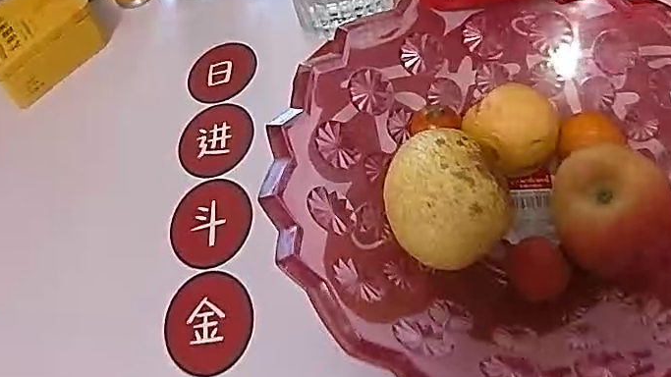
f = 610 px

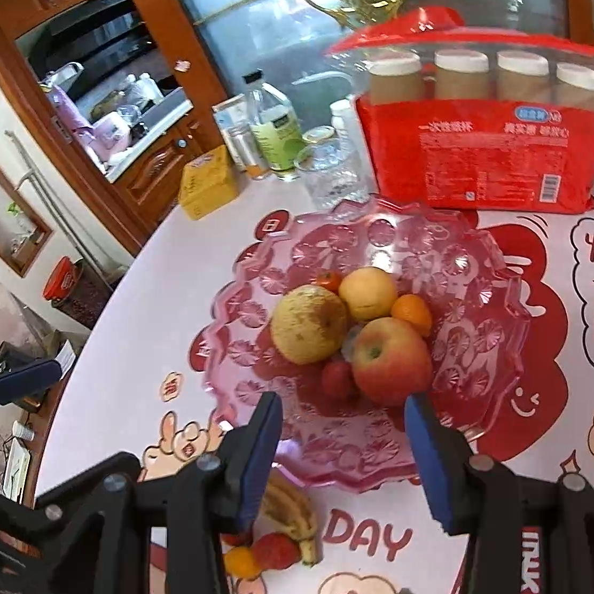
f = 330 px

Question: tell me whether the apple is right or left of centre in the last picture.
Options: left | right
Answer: right

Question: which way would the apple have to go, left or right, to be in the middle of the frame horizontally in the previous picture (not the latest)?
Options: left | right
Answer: left

